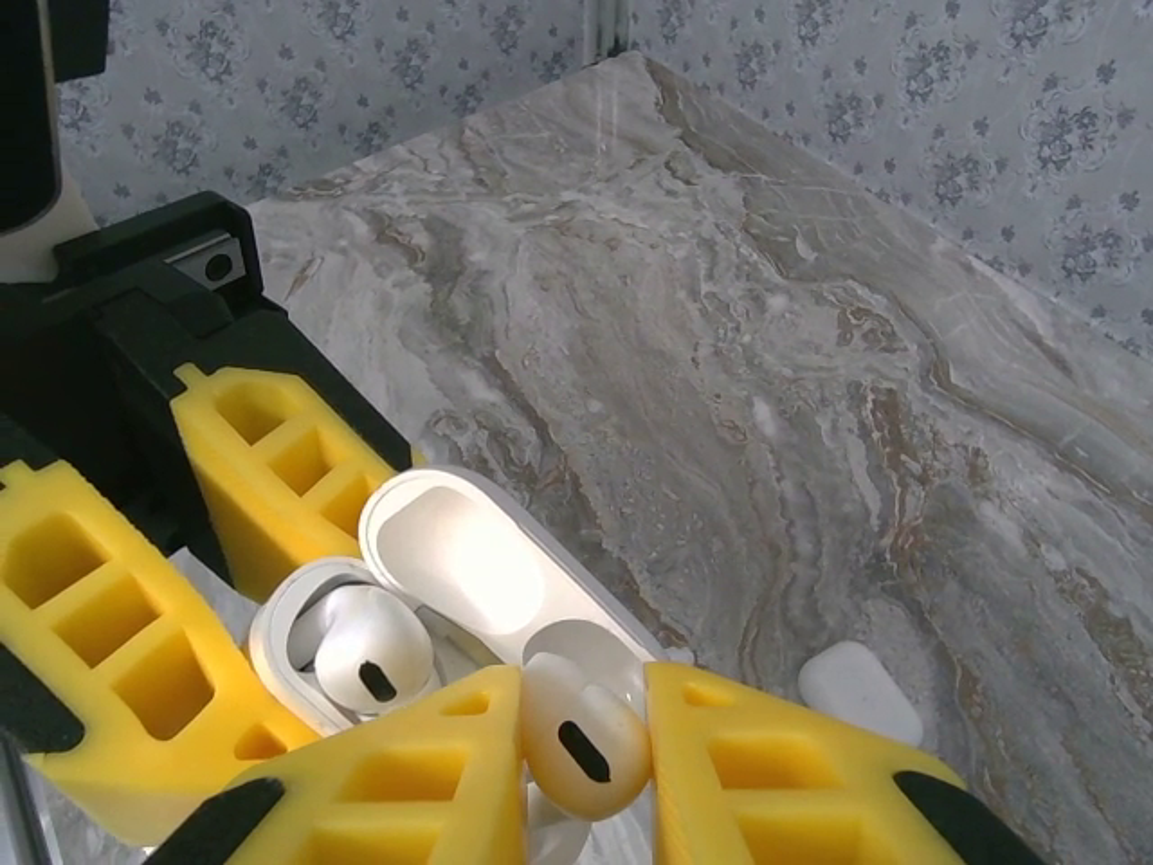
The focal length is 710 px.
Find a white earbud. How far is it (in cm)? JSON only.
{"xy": [366, 647], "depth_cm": 9.0}
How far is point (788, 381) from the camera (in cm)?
49.2
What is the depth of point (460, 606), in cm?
10.3
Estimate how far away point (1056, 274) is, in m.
0.55
